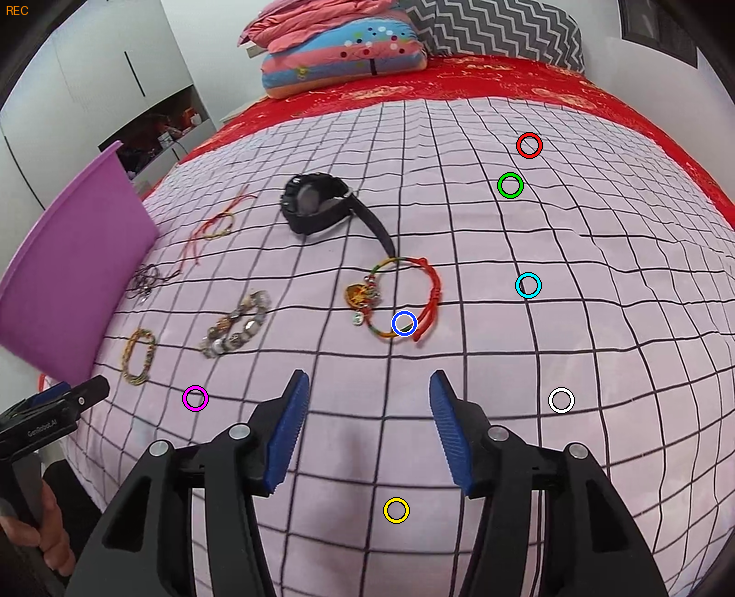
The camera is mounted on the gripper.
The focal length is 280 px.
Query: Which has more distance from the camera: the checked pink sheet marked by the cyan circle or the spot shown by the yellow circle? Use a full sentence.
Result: Measured from the camera, the farther of the spot shown by the yellow circle and the checked pink sheet marked by the cyan circle is the checked pink sheet marked by the cyan circle.
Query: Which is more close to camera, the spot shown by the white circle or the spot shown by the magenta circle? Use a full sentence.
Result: For the spot shown by the white circle versus the spot shown by the magenta circle, closer to the camera is the spot shown by the white circle.
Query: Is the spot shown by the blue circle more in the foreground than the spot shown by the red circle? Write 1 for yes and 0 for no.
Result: 1
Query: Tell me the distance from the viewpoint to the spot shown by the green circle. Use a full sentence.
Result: By my estimate, the spot shown by the green circle is 24.7 centimeters from the camera.
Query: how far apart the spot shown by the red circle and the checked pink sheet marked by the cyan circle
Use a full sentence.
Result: The checked pink sheet marked by the cyan circle lies at a distance from the spot shown by the red circle of about 28.2 centimeters.
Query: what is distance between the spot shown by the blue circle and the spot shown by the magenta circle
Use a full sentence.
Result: Taking depth into account, the spot shown by the blue circle and the spot shown by the magenta circle are 17.2 centimeters apart.
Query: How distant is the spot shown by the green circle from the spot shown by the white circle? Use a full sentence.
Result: Taking depth into account, the spot shown by the white circle and the spot shown by the green circle are 22.0 centimeters apart.
